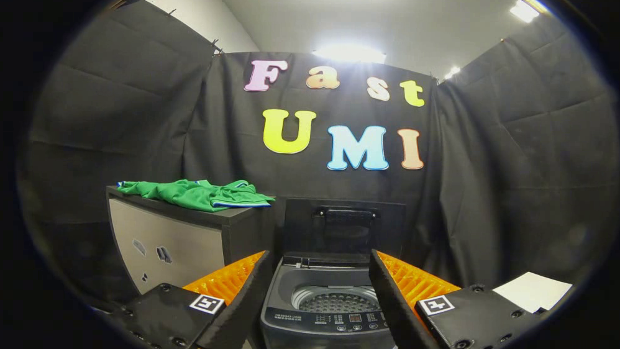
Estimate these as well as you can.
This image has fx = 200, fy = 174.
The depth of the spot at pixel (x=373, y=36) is 188.9 centimeters.
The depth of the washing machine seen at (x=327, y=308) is 43.9 centimeters.
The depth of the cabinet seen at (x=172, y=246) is 30.1 centimeters.
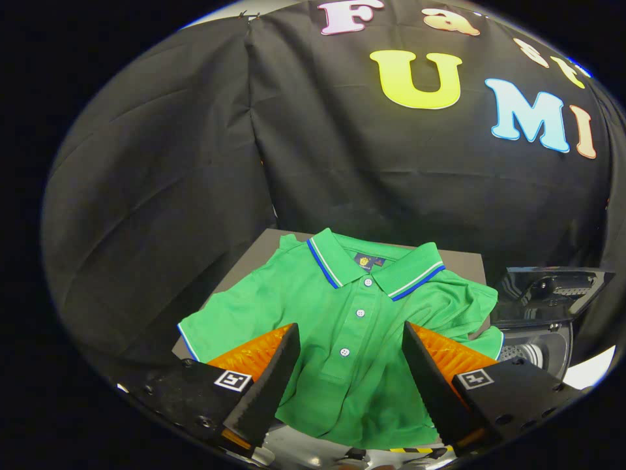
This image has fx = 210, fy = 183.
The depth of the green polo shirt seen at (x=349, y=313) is 21.3 centimeters.
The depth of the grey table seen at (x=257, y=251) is 37.3 centimeters.
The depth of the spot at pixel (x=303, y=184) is 83.1 centimeters.
